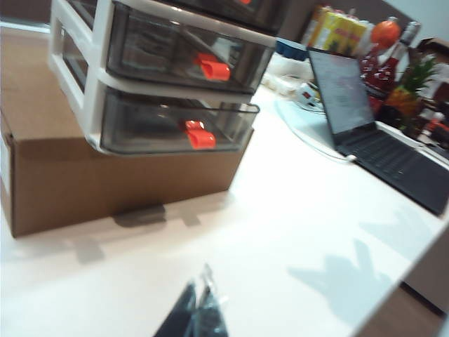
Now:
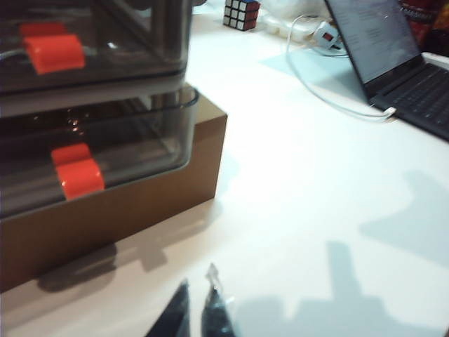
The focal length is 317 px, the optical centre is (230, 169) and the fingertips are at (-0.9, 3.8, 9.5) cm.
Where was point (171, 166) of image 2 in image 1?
[233, 148]
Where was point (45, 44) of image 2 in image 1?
[215, 66]
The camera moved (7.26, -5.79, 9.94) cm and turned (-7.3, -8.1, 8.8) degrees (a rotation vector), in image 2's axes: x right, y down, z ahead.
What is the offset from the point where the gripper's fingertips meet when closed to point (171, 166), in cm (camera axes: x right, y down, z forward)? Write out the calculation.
Same point in image 1: (233, 148)
Lens distortion: small
With the camera's turn undone = (233, 148) rotated by (7.3, 8.1, -8.8) degrees = (272, 103)
Disparity in x = 272 − 171 = 101 px
Pixels from centre = 272 − 230 = 42 px
Depth = (focal length × move right − pixels from centre × move ahead) / disparity = (317 × 7.26 − 42 × 9.94) / 101 = (2301.42 − 417.48) / 101 = 1883.94 / 101 = 18.7 cm
Right of the camera = (x − centre x) × depth / focal length = (171 − 230) × 18.7 / 317 = -3.5 cm
Down from the camera = (y − centre y) × depth / focal length = (166 − 169) × 18.7 / 317 = -0.2 cm
From the fingertips = (right, down, depth) − fingertips = (-3.5, -0.2, 18.7) − (-0.9, 3.8, 9.5) = (-2.6, -4.0, 9.2) cm
Between the fingers? no
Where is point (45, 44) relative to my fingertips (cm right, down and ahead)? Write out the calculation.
Same point in image 1: (215, 66)
Lens distortion: small
With the camera's turn undone = (215, 66) rotated by (7.3, 8.1, -8.8) degrees = (241, 20)
Disparity in x = 241 − 45 = 196 px
Pixels from centre = 241 − 230 = 11 px
Depth = (focal length × move right − pixels from centre × move ahead) / disparity = (317 × 7.26 − 11 × 9.94) / 196 = (2301.42 − 109.34) / 196 = 2192.08 / 196 = 11.2 cm
Right of the camera = (x − centre x) × depth / focal length = (45 − 230) × 11.2 / 317 = -6.5 cm
Down from the camera = (y − centre y) × depth / focal length = (44 − 169) × 11.2 / 317 = -4.4 cm
From the fingertips = (right, down, depth) − fingertips = (-6.5, -4.4, 11.2) − (-0.9, 3.8, 9.5) = (-5.6, -8.2, 1.7) cm
Between the fingers? no
